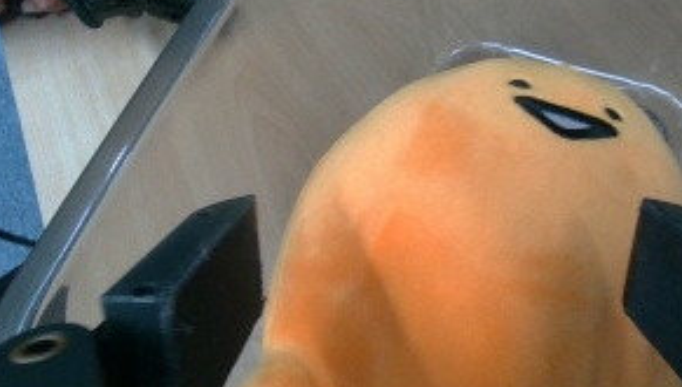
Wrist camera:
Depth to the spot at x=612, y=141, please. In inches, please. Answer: Approximately 4.7 inches.
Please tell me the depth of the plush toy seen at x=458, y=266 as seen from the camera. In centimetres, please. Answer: It's roughly 10.9 centimetres from the lens.
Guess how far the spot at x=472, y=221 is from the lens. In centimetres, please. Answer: Around 11.2 centimetres.
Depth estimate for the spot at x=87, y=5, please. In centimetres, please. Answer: I'd say 25.4 centimetres.
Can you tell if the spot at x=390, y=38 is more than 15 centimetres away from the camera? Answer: yes
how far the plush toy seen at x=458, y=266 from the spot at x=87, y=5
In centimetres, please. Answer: They're about 22.9 centimetres apart.
